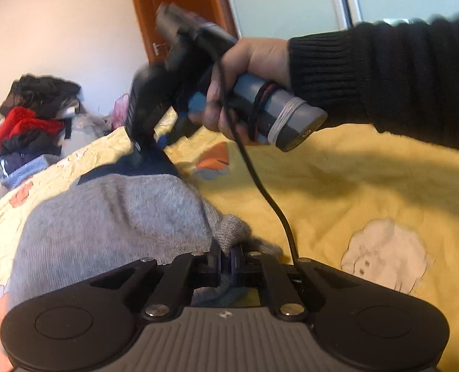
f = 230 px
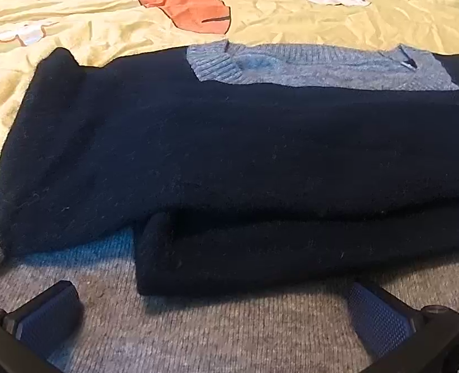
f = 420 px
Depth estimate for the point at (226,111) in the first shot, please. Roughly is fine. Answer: approximately 17 cm
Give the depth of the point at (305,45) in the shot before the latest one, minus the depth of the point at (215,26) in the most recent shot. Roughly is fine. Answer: -22 cm
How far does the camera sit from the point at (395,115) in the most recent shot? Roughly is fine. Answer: approximately 22 cm
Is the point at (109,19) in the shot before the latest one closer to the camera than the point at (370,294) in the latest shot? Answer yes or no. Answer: no
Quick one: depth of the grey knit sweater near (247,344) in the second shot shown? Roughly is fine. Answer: approximately 13 cm
